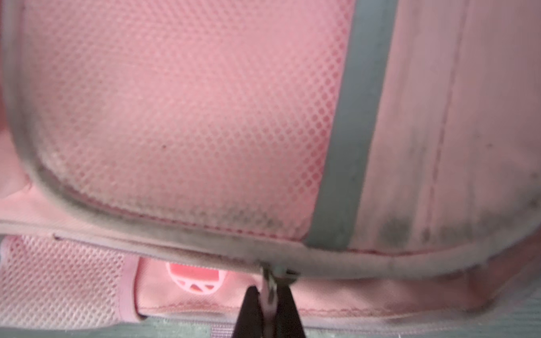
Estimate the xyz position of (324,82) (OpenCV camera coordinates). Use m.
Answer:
(0.013, -0.020, 0.064)

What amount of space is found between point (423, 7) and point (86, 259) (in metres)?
0.161

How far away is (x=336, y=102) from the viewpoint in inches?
2.56

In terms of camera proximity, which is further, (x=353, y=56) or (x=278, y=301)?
(x=278, y=301)

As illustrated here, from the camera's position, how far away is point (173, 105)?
6.8 cm

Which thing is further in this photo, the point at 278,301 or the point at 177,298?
the point at 177,298

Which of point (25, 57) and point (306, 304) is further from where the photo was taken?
point (306, 304)

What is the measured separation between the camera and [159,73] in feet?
0.220

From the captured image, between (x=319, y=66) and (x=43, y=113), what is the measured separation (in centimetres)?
7.4

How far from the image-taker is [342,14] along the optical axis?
2.43 inches

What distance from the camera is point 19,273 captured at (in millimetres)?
126

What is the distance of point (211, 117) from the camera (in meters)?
0.069

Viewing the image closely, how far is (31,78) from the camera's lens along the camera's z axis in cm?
7.0

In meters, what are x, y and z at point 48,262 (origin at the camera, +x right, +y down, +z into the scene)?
(-0.102, 0.040, 0.128)

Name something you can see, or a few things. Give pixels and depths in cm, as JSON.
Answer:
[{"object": "grey strip", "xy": [365, 69], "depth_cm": 6.3}]

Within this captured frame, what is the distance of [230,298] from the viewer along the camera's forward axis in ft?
0.447

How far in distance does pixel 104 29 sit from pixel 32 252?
0.368 ft
